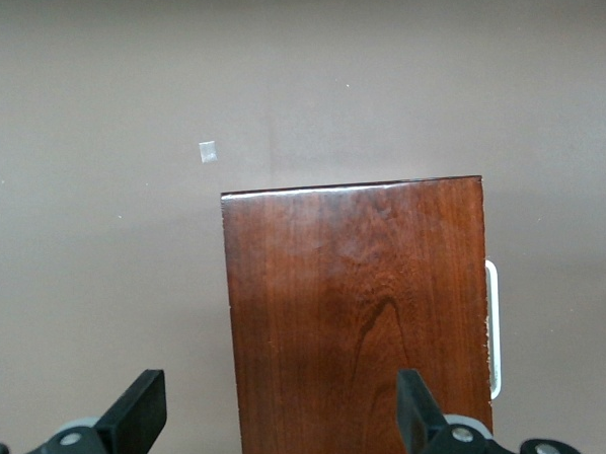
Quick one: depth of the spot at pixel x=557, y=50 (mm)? 583
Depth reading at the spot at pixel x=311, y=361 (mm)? 387
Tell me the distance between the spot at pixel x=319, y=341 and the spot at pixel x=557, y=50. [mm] 560
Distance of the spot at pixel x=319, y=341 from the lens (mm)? 387
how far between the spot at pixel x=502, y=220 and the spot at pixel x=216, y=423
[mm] 538
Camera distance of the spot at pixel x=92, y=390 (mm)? 600
